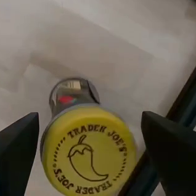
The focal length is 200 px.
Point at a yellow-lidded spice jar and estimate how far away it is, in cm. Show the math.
Position in the image: (87, 148)
Opposite edges: (42, 136), (132, 136)
Span in the image = 132 - 42 = 90 px
Real span ≈ 4.6 cm
Depth = focal length * real span / span in the image = 200 * 4.6 / 90 = 10.2 cm
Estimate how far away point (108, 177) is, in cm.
10.3
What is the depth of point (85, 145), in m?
0.099
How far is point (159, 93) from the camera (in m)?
0.207
